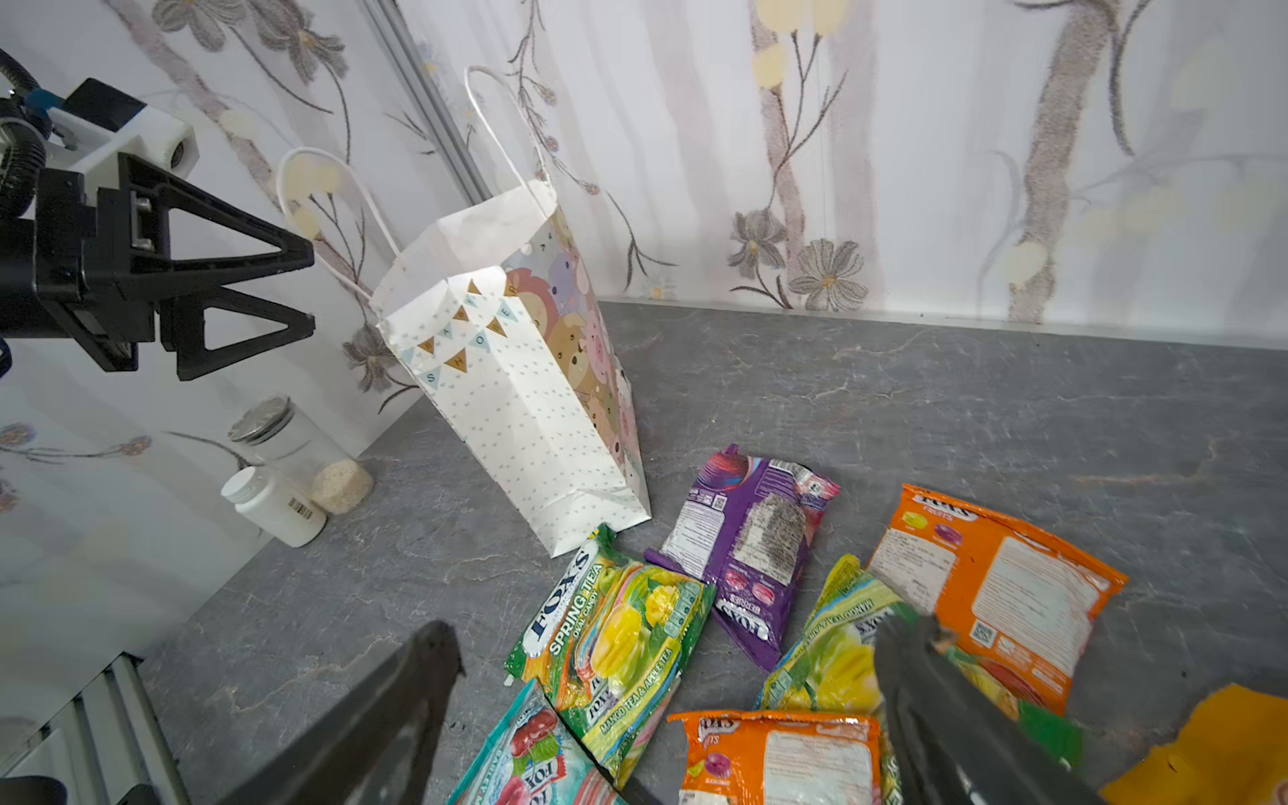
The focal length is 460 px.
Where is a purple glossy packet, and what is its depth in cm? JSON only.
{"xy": [748, 518], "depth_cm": 37.8}
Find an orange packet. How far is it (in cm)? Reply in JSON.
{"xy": [1013, 588], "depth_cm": 29.8}
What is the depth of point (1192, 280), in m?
0.425
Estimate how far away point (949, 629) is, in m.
0.295
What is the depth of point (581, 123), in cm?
64.8
